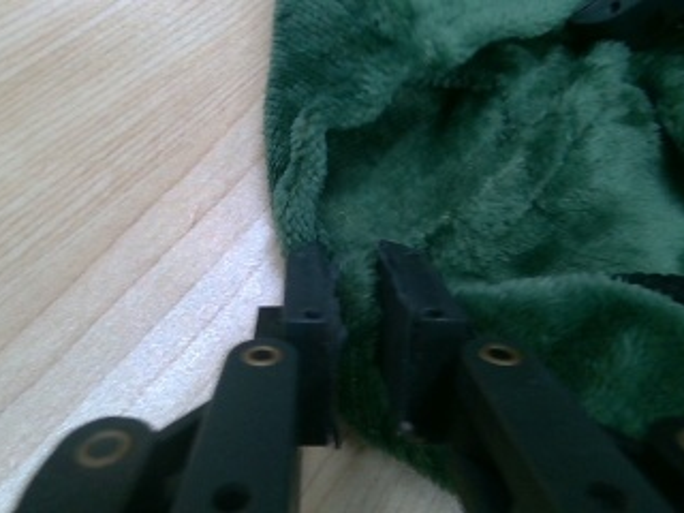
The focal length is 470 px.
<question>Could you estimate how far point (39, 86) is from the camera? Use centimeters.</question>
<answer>11.6 cm</answer>
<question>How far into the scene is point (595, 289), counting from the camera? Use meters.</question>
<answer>0.091 m</answer>
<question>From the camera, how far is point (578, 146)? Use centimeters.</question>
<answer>11.8 cm</answer>
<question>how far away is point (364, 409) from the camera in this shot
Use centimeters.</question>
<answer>9.0 cm</answer>
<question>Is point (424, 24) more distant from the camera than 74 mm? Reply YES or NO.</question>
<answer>YES</answer>
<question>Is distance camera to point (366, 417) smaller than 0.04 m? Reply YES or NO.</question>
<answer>NO</answer>
